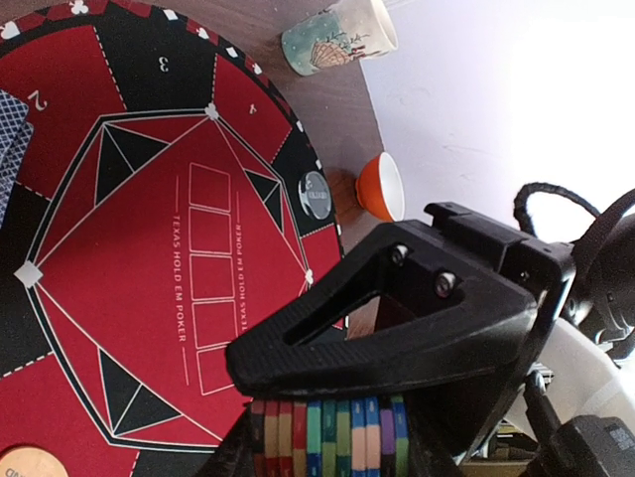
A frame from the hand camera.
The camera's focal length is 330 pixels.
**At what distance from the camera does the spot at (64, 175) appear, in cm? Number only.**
15.7

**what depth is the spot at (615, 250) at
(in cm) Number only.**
11.5

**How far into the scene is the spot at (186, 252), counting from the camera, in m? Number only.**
0.238

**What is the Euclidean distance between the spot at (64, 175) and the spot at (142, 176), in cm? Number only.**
5.9

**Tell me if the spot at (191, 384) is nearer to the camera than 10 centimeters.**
No.

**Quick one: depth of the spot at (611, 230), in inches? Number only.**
4.7

